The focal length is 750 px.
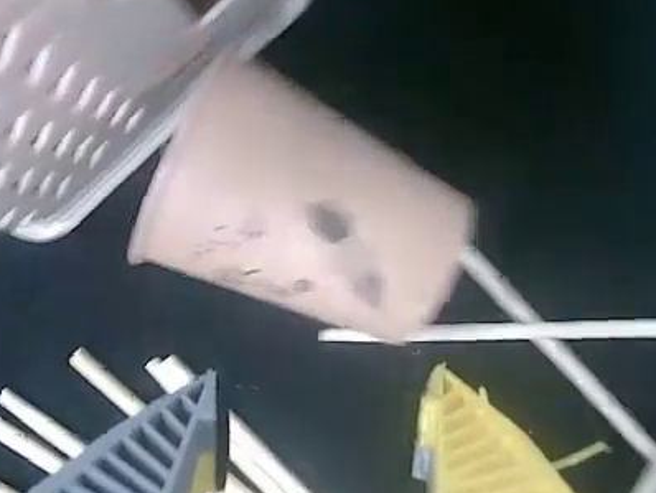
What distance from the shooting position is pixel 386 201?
19.8cm

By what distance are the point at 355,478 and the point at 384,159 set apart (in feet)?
0.42

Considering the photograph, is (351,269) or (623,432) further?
(623,432)

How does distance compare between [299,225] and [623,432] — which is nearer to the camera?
[299,225]

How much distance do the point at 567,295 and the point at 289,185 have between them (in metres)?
0.13

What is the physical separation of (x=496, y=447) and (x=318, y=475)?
0.573 ft

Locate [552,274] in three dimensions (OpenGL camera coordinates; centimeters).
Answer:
(8.0, -1.0, -27.0)

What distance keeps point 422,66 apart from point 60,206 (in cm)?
13.6

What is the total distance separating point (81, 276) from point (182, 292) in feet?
0.12

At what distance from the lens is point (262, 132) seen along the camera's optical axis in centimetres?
18.7

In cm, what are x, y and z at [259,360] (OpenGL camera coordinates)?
(-2.5, -4.2, -27.2)

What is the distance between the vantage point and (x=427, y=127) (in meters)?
0.27

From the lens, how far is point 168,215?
185mm

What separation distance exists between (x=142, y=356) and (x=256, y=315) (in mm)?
44

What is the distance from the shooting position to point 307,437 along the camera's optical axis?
0.892 ft

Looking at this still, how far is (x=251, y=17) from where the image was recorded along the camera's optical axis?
24.0 cm

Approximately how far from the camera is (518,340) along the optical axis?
271 mm

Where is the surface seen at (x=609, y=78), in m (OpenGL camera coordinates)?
(0.099, 0.059, -0.270)

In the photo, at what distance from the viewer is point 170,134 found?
0.27 m

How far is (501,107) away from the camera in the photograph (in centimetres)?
27.0
